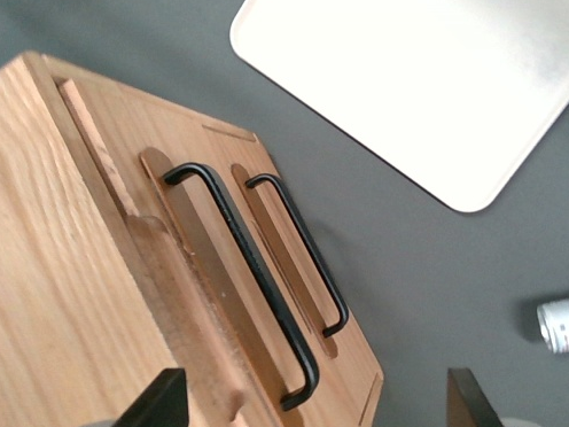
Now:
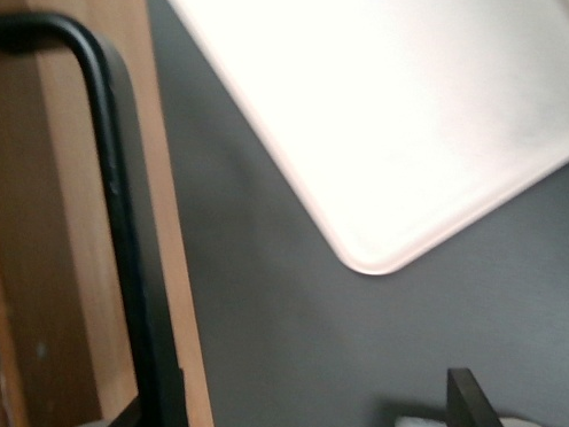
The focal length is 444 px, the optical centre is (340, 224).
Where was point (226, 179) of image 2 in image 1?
[350, 184]
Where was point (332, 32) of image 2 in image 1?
[386, 57]
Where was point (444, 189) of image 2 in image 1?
[506, 132]
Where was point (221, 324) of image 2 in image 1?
[381, 286]
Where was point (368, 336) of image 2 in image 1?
[491, 257]
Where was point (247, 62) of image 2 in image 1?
[336, 100]
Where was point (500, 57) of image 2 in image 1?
[511, 25]
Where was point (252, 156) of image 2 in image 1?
[362, 161]
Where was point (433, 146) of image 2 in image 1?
[486, 105]
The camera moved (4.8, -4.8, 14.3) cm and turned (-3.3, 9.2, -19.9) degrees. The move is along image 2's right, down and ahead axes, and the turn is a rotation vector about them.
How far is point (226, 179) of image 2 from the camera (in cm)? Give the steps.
In image 1: (350, 184)
Lens distortion: small
With the camera's turn undone = (350, 184) rotated by (3.3, -9.2, 19.9) degrees = (297, 152)
Parallax in x = 297 - 226 = 71 px
Pixels from centre = 297 - 340 = -43 px
Depth = (focal length * move right - pixels from centre * move ahead) / parallax = (444 * 4.8 - (-43) * 14.3) / 71 = (2131.2 - (-614.9)) / 71 = 2746.1 / 71 = 38.7 cm
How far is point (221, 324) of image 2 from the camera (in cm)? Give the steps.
In image 1: (381, 286)
Lens distortion: small
With the camera's turn undone = (381, 286) rotated by (3.3, -9.2, 19.9) degrees = (292, 259)
Parallax in x = 292 - 221 = 71 px
Pixels from centre = 292 - 340 = -48 px
Depth = (focal length * move right - pixels from centre * move ahead) / parallax = (444 * 4.8 - (-48) * 14.3) / 71 = (2131.2 - (-686.4)) / 71 = 2817.6 / 71 = 39.7 cm
